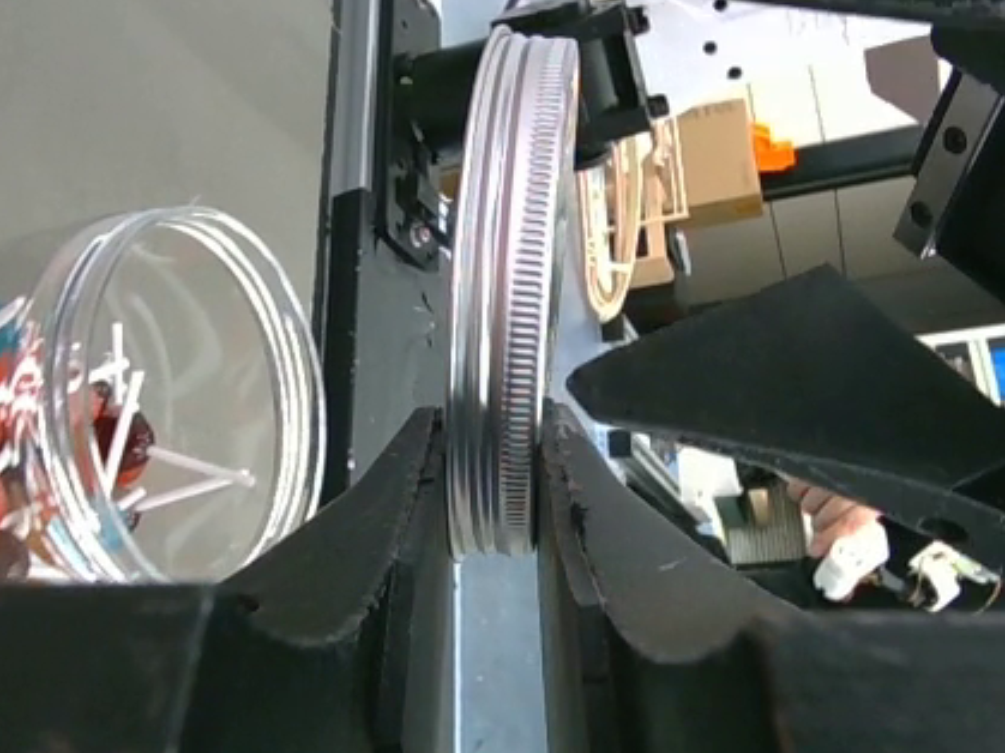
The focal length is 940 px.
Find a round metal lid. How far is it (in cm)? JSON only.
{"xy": [516, 159], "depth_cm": 12.0}
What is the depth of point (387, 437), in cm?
48.5
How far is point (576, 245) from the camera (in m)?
0.927
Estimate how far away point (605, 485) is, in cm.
10.7
